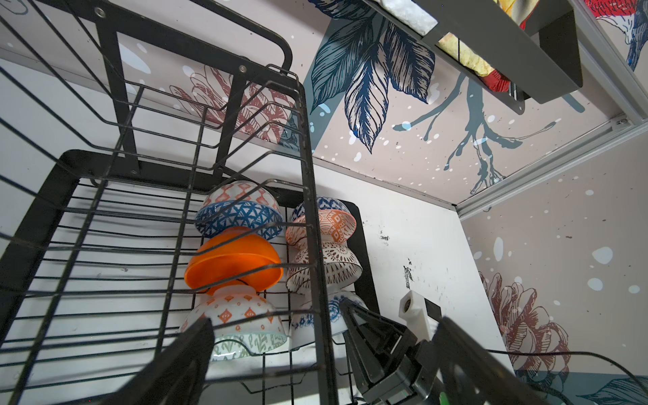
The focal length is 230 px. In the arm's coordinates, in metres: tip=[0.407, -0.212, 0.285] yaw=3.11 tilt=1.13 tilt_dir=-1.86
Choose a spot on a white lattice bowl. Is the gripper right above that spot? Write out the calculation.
White lattice bowl: pixel (260, 329)
Going straight down, the gripper lands at: (217, 354)
Gap right in the image ~ 0.019 m
Gap up in the image ~ 0.016 m
Image right, in the arm's axes = (cos(yaw), sin(yaw)) = (cos(3.11), sin(3.11)) = (-1.000, 0.032)
Image up, in the arm's axes = (-sin(yaw), cos(yaw)) = (-0.032, -1.000)
Move = gap right * image right + gap up * image up = 0.019 * (-1.000, 0.032) + 0.016 * (-0.032, -1.000) = (-0.020, -0.015) m
New position = tip + move = (0.407, -0.212) + (-0.020, -0.015) = (0.387, -0.227) m
Distance to move = sqrt((-0.020)**2 + (-0.015)**2) = 0.025 m
Lined up (within 0.02 m)? 0.025 >= 0.02, so no
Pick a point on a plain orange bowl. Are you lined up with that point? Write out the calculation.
Plain orange bowl: pixel (248, 253)
Going straight down, the gripper lands at: (217, 354)
Gap right in the image ~ -0.005 m, after correcting for the viewing angle (in raw pixels, the point is right of the landing spot)
Gap up in the image ~ 0.083 m
Image right, in the arm's axes = (cos(yaw), sin(yaw)) = (cos(3.11), sin(3.11)) = (-1.000, 0.032)
Image up, in the arm's axes = (-sin(yaw), cos(yaw)) = (-0.032, -1.000)
Move = gap right * image right + gap up * image up = -0.005 * (-1.000, 0.032) + 0.083 * (-0.032, -1.000) = (0.002, -0.083) m
New position = tip + move = (0.407, -0.212) + (0.002, -0.083) = (0.409, -0.295) m
Distance to move = sqrt(0.002**2 + (-0.083)**2) = 0.083 m
Lined up (within 0.02 m)? 0.083 >= 0.02, so no
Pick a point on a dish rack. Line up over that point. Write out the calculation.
Dish rack: pixel (98, 300)
Going straight down, the gripper lands at: (217, 354)
Gap right in the image ~ -0.140 m
Gap up in the image ~ 0.048 m
Image right, in the arm's axes = (cos(yaw), sin(yaw)) = (cos(3.11), sin(3.11)) = (-1.000, 0.032)
Image up, in the arm's axes = (-sin(yaw), cos(yaw)) = (-0.032, -1.000)
Move = gap right * image right + gap up * image up = -0.140 * (-1.000, 0.032) + 0.048 * (-0.032, -1.000) = (0.138, -0.052) m
New position = tip + move = (0.407, -0.212) + (0.138, -0.052) = (0.545, -0.264) m
Distance to move = sqrt(0.138**2 + (-0.052)**2) = 0.147 m
Lined up already (within 0.02 m)? 0.147 >= 0.02, so no
